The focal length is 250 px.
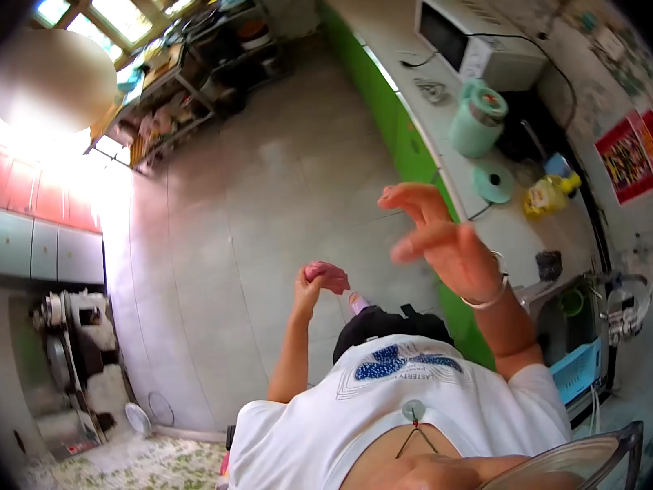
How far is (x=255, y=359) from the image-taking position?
1.504 meters

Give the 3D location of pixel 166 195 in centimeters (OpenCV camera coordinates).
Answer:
(-144.4, -46.6, 191.3)

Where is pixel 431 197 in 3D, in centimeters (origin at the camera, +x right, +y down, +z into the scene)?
(8.6, -4.0, 19.1)

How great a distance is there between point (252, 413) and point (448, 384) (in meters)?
0.278

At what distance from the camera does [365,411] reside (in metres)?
0.222

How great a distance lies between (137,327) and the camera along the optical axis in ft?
5.752

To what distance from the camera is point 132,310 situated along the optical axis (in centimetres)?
179.9

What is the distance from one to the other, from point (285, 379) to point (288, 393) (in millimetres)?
27

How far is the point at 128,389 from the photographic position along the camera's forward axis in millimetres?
1651

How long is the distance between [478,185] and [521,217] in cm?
18.3

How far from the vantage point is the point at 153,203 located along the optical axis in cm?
196.1

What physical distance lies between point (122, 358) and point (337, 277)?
264.0 cm

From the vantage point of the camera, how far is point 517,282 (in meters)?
0.592

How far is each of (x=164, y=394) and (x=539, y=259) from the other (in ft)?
8.826

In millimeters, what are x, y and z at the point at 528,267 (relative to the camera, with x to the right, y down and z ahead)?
(619, 58, 586)

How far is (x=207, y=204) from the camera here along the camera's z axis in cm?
180.8

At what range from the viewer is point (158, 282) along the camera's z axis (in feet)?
5.768
